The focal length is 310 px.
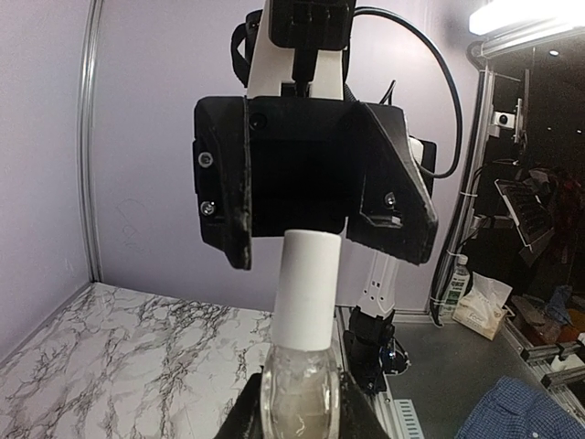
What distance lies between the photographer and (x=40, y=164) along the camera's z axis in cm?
54.1

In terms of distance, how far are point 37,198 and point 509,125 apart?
116.0cm

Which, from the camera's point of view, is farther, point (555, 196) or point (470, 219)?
point (555, 196)

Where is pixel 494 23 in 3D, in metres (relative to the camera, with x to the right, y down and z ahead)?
(0.390, -0.401, 0.436)

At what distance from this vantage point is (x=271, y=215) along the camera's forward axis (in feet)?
0.47

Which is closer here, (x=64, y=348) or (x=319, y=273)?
(x=319, y=273)

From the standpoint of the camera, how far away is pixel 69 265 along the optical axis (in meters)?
0.69

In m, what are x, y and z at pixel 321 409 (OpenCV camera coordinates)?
(0.006, 0.047, 0.070)

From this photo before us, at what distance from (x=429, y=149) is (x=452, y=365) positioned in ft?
1.65

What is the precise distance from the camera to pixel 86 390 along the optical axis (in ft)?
1.38

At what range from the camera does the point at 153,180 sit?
0.73 m

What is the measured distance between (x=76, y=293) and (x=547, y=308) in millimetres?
1935

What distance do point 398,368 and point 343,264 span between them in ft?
1.00

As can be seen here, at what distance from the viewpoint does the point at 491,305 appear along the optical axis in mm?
719

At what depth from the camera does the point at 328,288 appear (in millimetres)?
77

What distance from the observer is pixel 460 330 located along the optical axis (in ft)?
2.44

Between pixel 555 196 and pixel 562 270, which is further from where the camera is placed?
pixel 562 270
